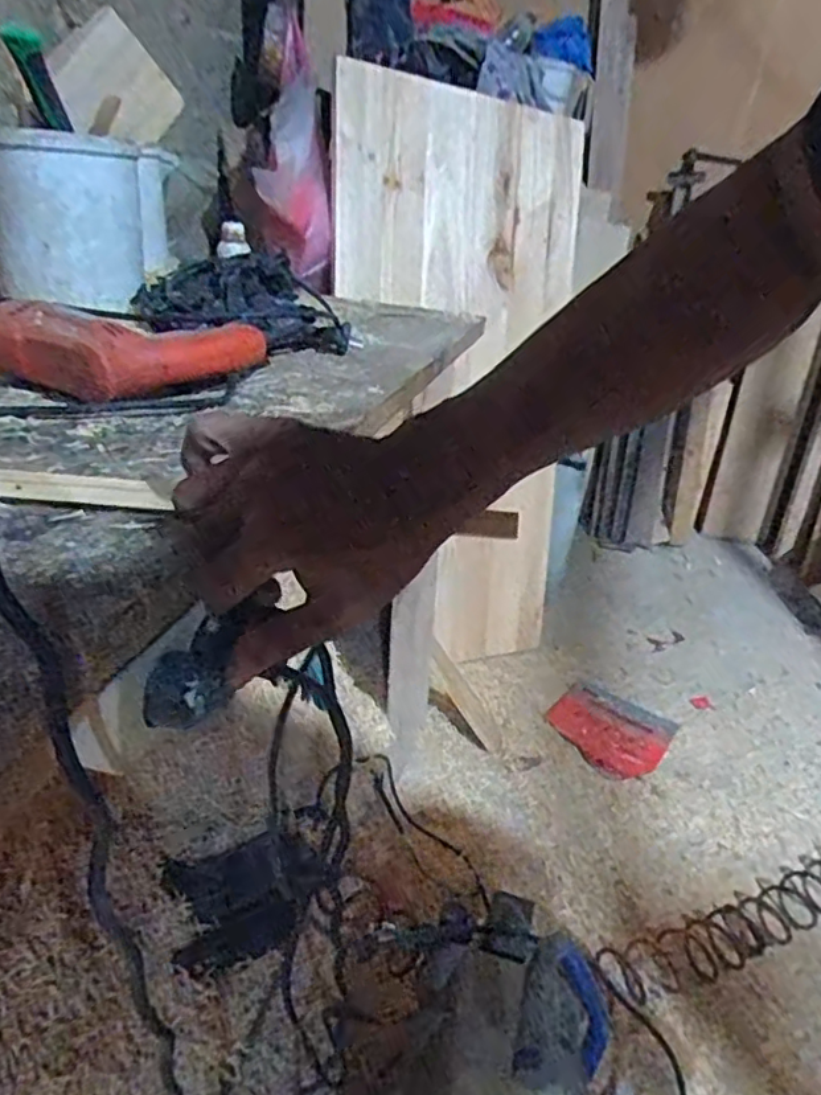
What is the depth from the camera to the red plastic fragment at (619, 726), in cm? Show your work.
Opposite edges: (549, 708), (663, 759)
True span across the line of sight: about 27.9 cm
Apparent span = sqrt((663 - 549)^2 + (759 - 708)^2) = 125 px
Focal length: about 740 px
Depth = focal length * true span / apparent span = 740 * 27.9 / 125 = 165.2 cm
